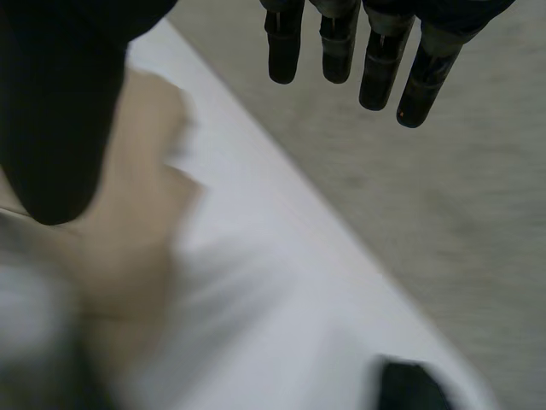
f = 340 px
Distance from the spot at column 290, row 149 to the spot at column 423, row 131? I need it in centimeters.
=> Approximately 25.4 cm
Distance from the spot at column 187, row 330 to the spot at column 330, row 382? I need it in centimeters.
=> Approximately 16.2 cm
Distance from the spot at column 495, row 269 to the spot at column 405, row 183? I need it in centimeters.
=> Approximately 20.0 cm
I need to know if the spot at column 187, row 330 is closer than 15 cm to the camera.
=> No
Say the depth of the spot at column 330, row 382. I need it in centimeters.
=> Approximately 33.3 cm
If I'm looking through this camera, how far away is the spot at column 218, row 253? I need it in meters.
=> Approximately 0.354 m
